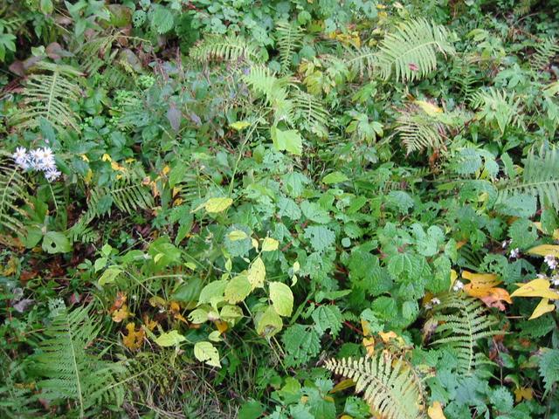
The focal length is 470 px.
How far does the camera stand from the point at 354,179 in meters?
2.62

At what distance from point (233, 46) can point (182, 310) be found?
1.88 m

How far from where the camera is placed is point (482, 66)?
11.6 feet

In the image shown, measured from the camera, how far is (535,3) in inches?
164

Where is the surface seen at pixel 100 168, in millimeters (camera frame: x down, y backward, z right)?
(-234, -2682, -1035)

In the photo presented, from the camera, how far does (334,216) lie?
2.32 meters

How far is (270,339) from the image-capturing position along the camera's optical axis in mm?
2182

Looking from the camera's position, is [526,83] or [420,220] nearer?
[420,220]

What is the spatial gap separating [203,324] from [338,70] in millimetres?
1940

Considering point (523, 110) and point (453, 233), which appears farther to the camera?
point (523, 110)

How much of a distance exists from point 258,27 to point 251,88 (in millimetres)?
578

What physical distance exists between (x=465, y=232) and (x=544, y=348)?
0.62 m

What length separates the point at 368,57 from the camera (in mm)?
3395

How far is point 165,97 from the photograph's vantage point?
2.79m

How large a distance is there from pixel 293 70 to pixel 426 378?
236 centimetres

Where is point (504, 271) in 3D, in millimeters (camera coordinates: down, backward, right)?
(309, -2303, 1114)

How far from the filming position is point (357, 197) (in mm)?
2361

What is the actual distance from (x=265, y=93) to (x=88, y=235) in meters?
1.36

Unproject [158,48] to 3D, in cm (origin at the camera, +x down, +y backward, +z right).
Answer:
(-118, -342, -89)

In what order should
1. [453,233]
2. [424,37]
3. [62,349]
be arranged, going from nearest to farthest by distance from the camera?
[62,349] → [453,233] → [424,37]

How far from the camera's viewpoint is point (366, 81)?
3432 millimetres

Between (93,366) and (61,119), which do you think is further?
(61,119)

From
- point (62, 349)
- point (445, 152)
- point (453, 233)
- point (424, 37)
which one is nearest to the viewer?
point (62, 349)
